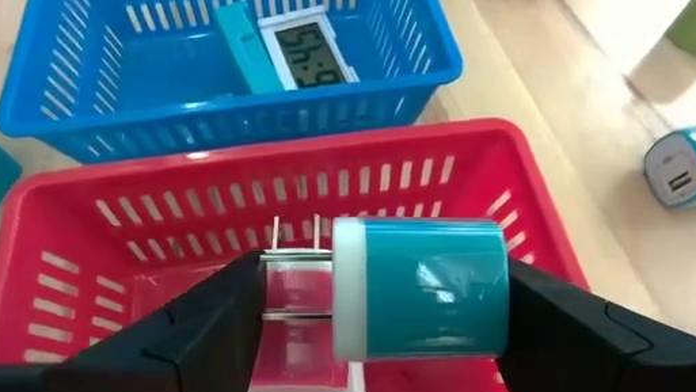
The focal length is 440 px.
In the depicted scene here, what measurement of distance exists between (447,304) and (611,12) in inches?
9.45

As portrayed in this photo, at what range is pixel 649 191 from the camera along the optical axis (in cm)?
19.6

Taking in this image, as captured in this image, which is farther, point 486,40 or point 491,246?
point 486,40

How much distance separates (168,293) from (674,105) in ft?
0.813

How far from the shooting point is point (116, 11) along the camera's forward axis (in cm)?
21.6

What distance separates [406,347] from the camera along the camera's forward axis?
8.7 cm

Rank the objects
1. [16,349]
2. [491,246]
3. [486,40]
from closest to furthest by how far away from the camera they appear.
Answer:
[491,246], [16,349], [486,40]

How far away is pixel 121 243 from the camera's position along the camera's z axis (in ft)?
0.508

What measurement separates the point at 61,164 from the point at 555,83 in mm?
239

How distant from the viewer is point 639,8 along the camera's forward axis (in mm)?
251

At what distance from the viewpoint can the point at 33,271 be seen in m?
0.121

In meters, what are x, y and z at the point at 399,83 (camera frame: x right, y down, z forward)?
(0.017, -0.037, 0.145)

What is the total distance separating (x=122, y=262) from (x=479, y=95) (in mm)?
176

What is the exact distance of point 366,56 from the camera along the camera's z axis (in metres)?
0.225

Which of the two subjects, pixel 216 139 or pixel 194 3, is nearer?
pixel 216 139

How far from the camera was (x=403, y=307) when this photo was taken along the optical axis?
0.283 ft

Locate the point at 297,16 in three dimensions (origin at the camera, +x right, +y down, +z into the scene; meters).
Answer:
(-0.025, -0.090, 0.221)

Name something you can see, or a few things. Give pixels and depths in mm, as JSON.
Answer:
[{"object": "teal plug cube", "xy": [421, 289], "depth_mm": 87}, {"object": "blue basket", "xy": [149, 86], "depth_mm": 216}, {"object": "red basket", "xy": [83, 233], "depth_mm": 143}]
